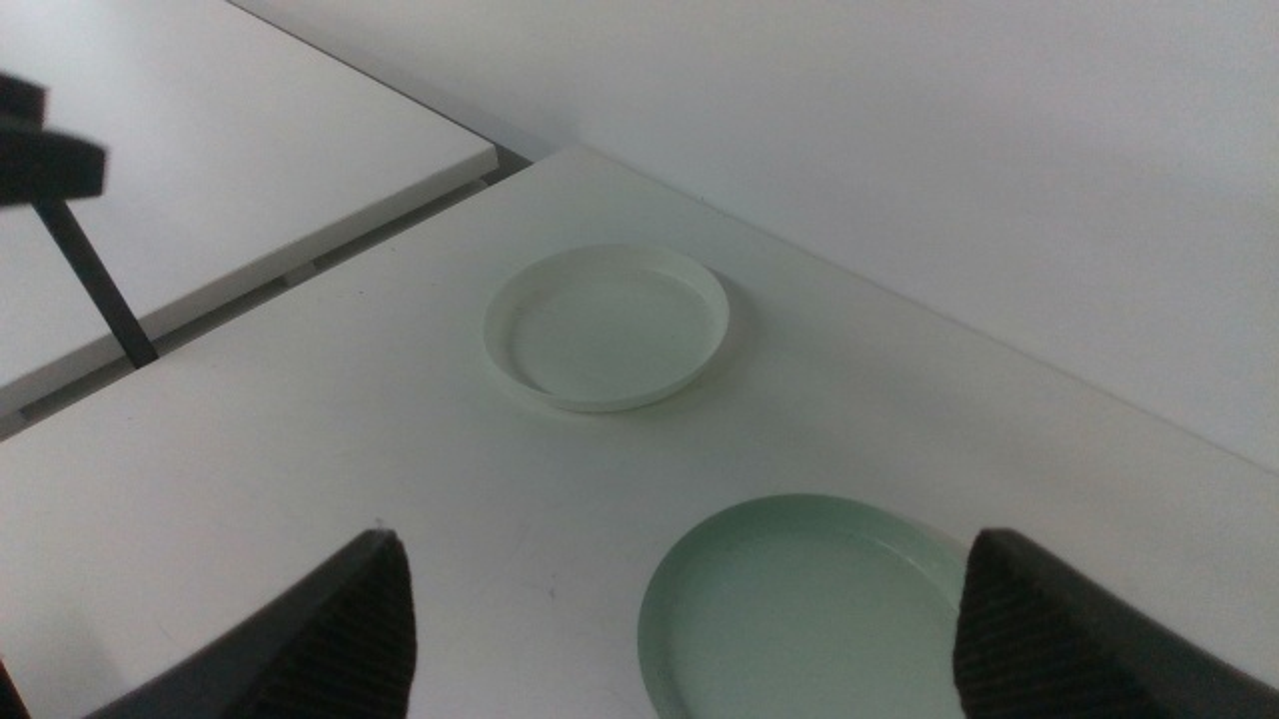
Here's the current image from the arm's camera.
(1) will need to grip the white bowl @ <606, 326>, how wide is it
(in mm) Roughly is fine.
Solution: 183 millimeters
(2) What's the distance between the white bowl @ <606, 326> and the green bowl @ <820, 600> (mm)? Roughly is fine.
Solution: 272 millimeters
(3) Ranking the white bowl @ <606, 326> and the green bowl @ <820, 600> by distance from the camera, which comes out farther?
Solution: the white bowl
